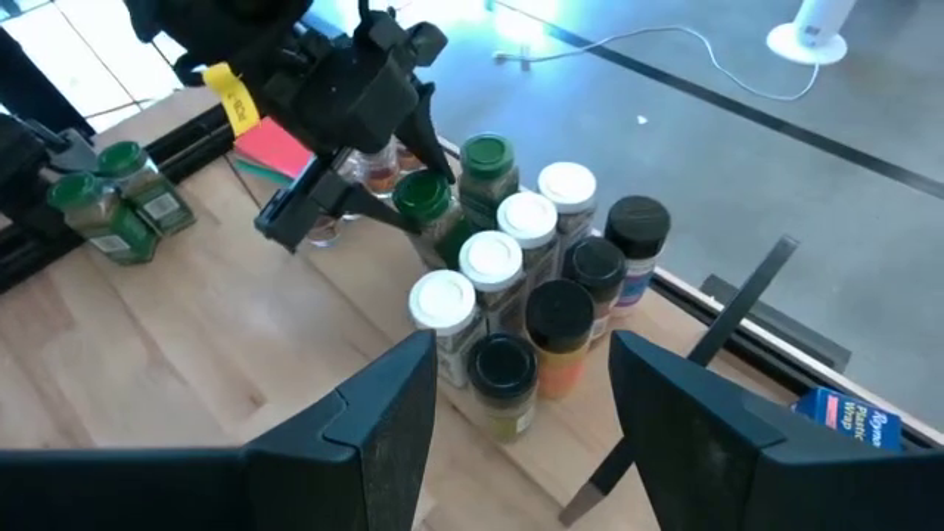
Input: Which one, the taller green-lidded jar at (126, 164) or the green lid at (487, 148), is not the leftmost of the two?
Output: the green lid
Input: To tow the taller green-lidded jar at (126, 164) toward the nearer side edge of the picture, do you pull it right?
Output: no
